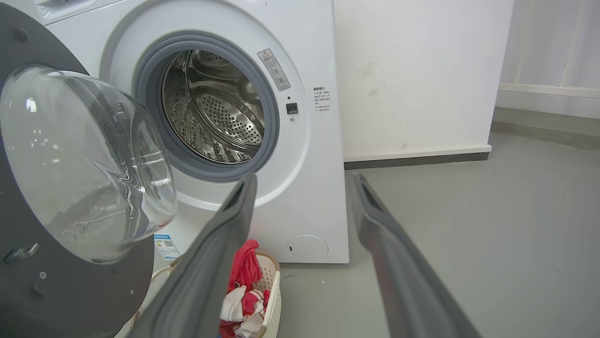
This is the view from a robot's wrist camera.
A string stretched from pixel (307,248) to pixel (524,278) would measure 560 mm.
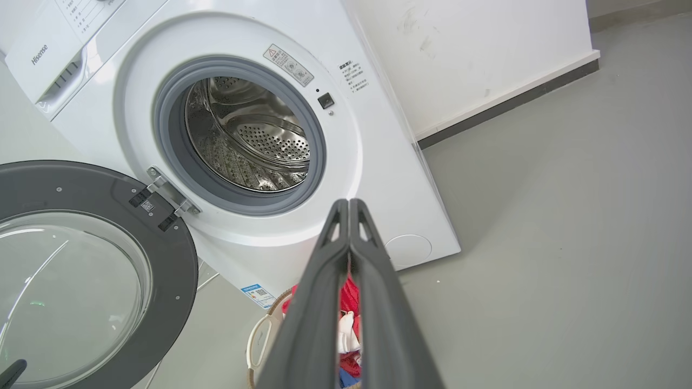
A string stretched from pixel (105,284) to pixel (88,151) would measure 276 mm.
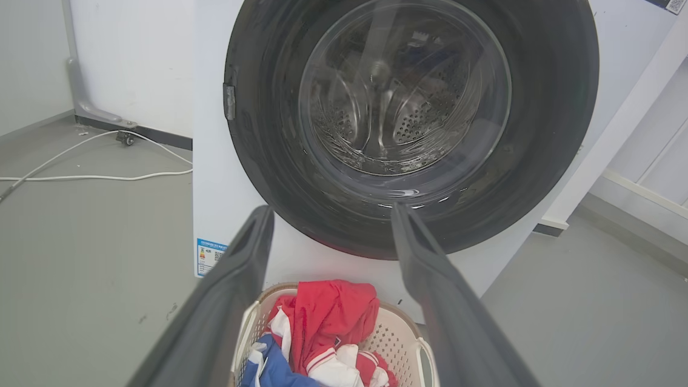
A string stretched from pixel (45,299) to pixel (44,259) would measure 119 mm.
